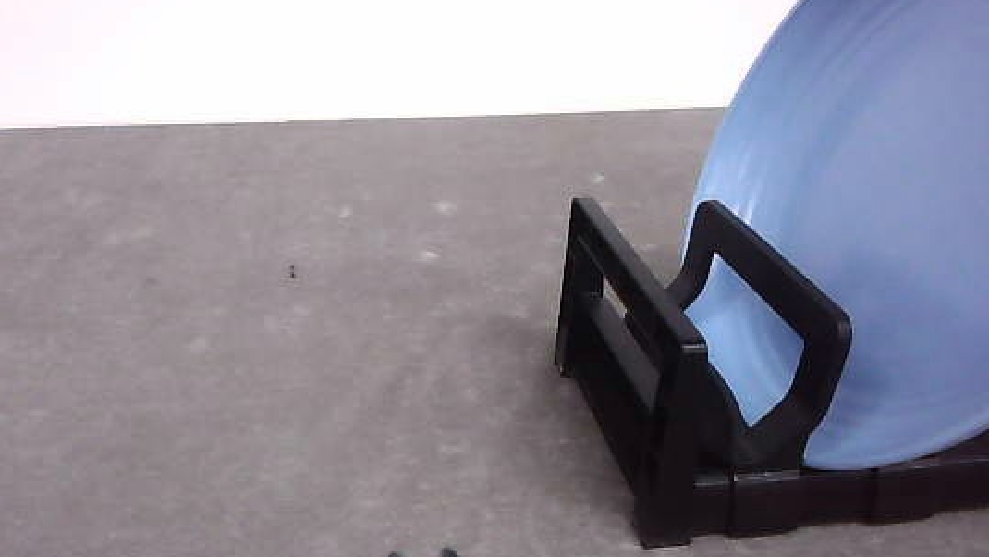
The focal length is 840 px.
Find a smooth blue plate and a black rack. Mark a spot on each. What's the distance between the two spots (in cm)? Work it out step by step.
Smooth blue plate: at (851, 145), depth ~ 32.8 cm
Black rack: at (707, 470), depth ~ 28.2 cm
Offset across the image ~ 14.1 cm
Depth offset = 32.8 - 28.2 = 4.6 cm
Straight-line distance = sqrt(offset across the image**2 + depth offset**2) = sqrt(14.1**2 + 4.6**2) = 14.8 cm
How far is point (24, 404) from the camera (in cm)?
35.9
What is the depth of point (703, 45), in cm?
69.2
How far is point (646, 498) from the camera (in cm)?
28.1
